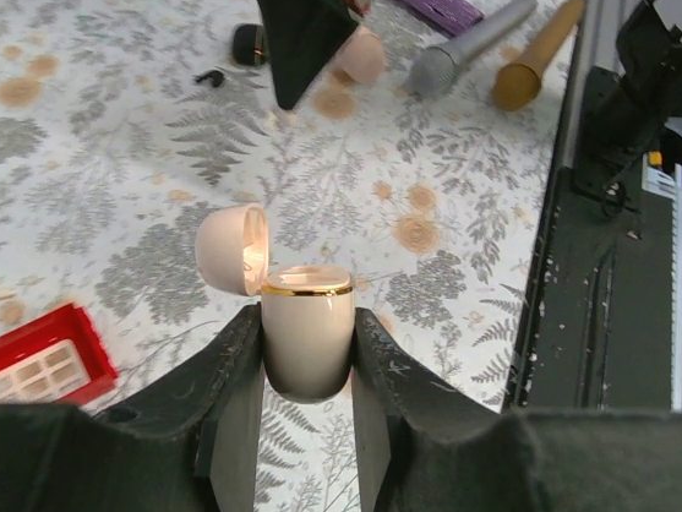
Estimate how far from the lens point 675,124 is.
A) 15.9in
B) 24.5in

B

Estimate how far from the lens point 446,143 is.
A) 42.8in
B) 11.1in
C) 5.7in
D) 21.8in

D

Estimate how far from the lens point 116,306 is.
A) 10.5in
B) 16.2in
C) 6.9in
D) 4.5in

B

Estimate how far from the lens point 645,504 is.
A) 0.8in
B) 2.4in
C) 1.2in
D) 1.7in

C

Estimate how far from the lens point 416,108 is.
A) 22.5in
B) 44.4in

A

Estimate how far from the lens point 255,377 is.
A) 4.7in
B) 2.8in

A

